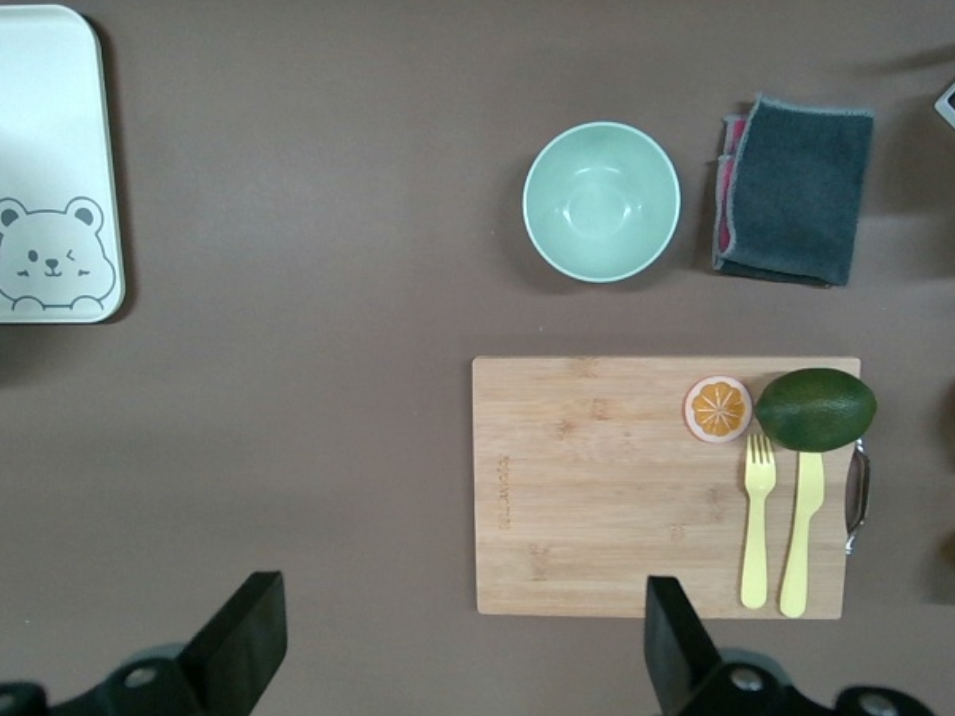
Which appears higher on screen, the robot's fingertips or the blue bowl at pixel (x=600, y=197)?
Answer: The blue bowl at pixel (x=600, y=197).
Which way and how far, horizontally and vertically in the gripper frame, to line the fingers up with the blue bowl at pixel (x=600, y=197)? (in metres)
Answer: Right 0.088 metres, then up 0.160 metres.
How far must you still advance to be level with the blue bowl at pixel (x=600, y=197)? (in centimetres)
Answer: 36.7 centimetres.
